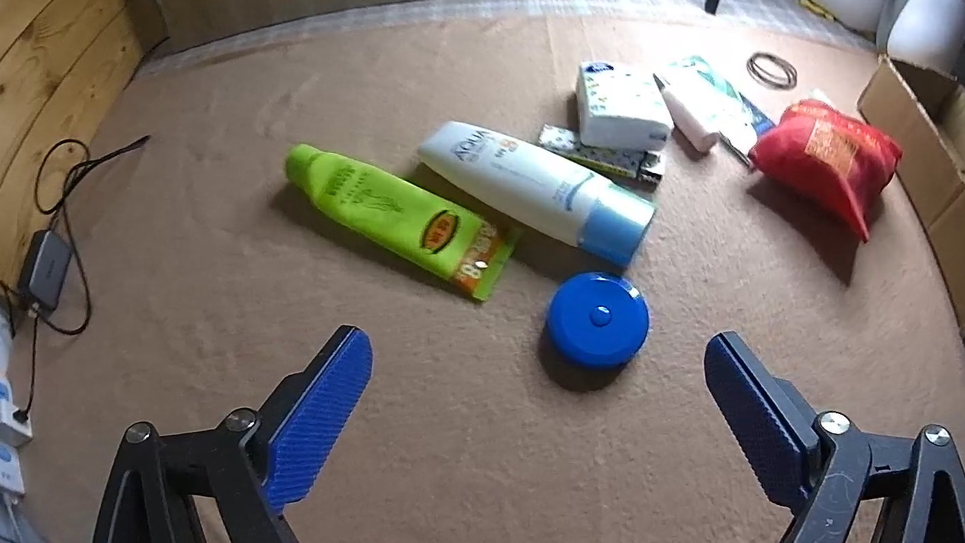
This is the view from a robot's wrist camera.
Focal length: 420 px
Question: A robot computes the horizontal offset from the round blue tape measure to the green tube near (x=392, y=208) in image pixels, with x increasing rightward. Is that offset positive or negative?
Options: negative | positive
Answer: negative

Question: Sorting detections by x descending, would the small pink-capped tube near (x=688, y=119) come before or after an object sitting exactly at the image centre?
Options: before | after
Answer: before

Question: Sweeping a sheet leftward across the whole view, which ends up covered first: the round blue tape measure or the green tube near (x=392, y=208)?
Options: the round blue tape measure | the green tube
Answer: the round blue tape measure

